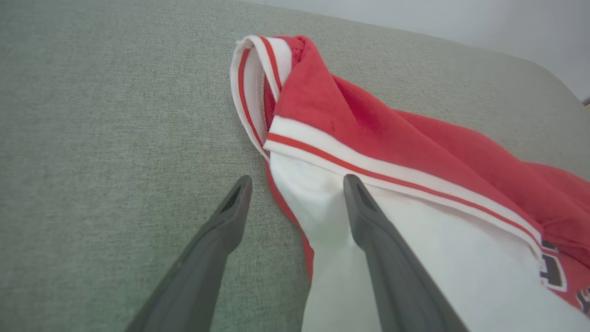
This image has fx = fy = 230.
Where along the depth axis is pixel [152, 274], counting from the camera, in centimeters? The depth is 10.0 centimeters.
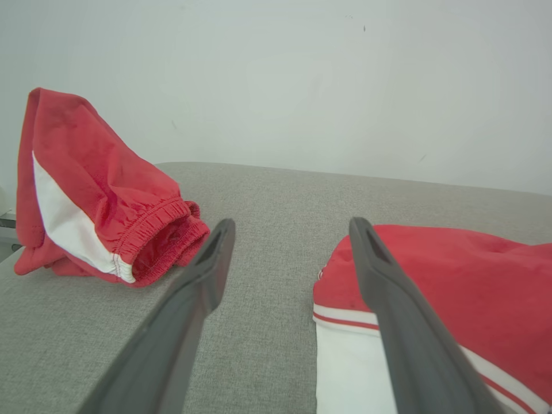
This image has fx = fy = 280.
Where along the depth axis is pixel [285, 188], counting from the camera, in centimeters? The depth is 42.9 centimeters.
